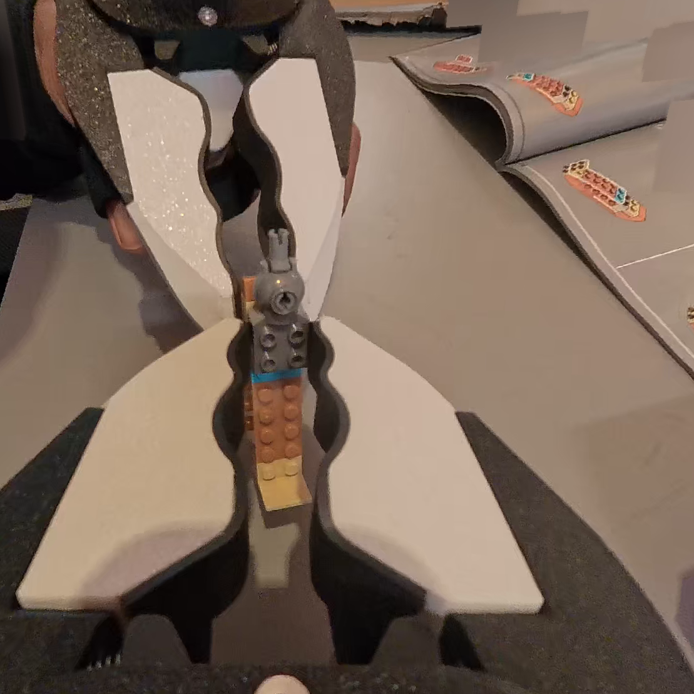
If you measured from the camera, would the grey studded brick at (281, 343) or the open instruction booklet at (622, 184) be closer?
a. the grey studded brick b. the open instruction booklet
a.
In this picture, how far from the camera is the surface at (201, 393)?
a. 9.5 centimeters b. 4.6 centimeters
a.
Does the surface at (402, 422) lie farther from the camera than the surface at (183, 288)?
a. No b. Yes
a.
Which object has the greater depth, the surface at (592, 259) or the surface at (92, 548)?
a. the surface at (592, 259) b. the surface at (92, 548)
a.
